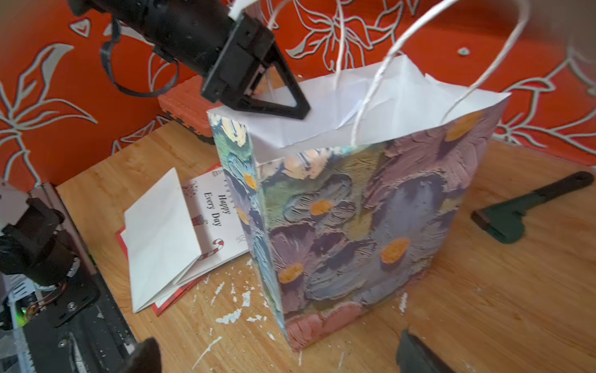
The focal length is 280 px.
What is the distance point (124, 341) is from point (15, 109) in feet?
1.78

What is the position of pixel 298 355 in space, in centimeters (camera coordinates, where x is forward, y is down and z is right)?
(35.4, 20.5, 0.0)

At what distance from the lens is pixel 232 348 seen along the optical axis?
0.37 metres

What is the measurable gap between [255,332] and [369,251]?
203 millimetres

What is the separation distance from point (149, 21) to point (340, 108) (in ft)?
0.66

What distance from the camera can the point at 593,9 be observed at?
479 mm

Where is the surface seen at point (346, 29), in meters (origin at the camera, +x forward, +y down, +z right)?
(0.757, -0.389, 0.125)

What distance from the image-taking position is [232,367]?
13.79 inches

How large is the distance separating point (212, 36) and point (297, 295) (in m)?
0.24

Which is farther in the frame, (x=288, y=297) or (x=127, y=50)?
(x=127, y=50)

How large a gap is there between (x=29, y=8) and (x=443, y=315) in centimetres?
89.0

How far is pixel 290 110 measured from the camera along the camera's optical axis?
0.29 meters

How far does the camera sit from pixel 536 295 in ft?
1.26

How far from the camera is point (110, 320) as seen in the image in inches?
15.95

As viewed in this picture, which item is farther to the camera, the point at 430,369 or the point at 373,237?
the point at 373,237

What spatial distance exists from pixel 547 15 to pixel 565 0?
0.03m

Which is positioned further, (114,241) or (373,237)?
(114,241)

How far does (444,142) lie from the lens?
236 mm

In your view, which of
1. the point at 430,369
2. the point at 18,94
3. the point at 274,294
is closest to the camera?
the point at 430,369

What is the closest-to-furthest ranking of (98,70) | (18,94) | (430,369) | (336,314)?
1. (430,369)
2. (336,314)
3. (18,94)
4. (98,70)

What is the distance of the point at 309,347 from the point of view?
1.179ft

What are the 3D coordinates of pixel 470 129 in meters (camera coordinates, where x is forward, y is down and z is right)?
(0.246, -0.044, 0.145)

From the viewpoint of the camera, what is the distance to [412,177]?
24.7 cm
